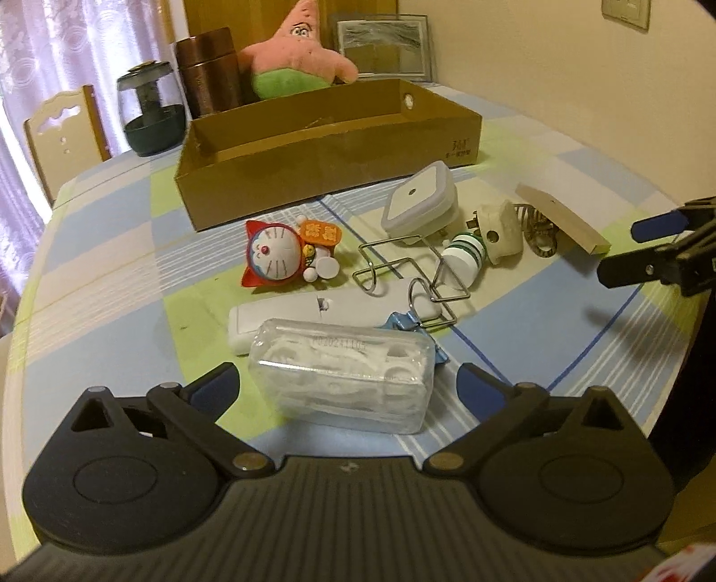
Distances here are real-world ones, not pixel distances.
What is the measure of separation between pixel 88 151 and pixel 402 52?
106.8cm

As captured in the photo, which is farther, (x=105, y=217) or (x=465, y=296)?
(x=105, y=217)

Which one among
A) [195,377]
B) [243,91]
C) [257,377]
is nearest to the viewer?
[257,377]

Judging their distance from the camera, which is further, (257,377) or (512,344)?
(512,344)

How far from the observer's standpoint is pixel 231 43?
0.45 m

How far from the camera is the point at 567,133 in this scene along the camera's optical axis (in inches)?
17.85

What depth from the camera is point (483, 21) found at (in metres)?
0.46

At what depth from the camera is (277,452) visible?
16.3 cm

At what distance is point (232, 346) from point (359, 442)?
3.91 inches

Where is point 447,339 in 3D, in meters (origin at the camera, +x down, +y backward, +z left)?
(0.036, -0.211, -0.064)

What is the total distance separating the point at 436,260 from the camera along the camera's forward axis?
10.25 inches

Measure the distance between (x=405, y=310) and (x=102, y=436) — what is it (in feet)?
0.62

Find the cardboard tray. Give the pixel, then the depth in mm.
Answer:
(331, 148), 299 mm

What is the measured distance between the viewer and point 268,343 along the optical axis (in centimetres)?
15.2

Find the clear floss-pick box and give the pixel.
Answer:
(343,374)

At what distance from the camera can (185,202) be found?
0.28 metres

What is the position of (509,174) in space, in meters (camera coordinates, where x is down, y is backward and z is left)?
(-0.133, -0.356, -0.195)

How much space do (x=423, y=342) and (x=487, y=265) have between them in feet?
0.45

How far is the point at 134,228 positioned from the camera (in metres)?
0.33
